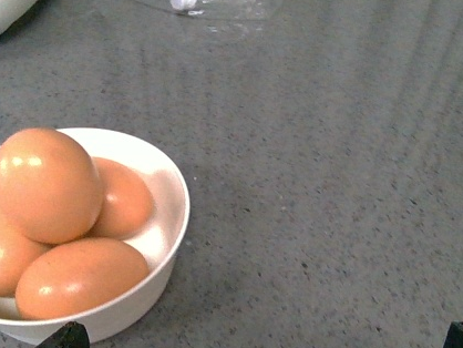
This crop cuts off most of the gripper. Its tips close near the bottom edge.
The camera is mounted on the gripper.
Measure how far the white bowl near column 145, row 288 is from the gripper's fingertips. Use a full sentence.
The straight-line distance between the gripper tips and the white bowl near column 145, row 288 is 8.8 cm.
